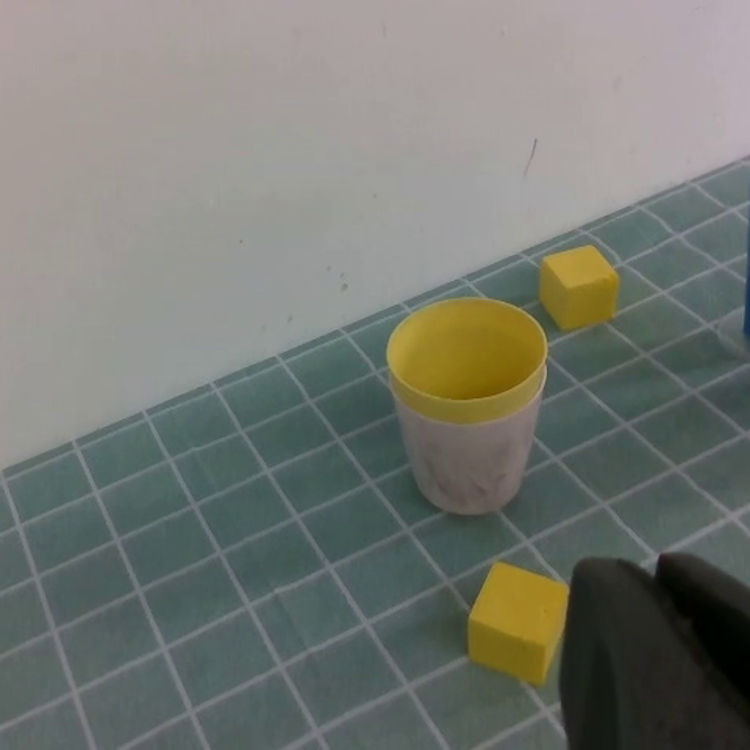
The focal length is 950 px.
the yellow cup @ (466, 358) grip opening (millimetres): 78
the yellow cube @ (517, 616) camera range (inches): 17.1
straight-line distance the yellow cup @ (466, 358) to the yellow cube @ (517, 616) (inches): 5.9
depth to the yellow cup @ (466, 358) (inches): 20.6
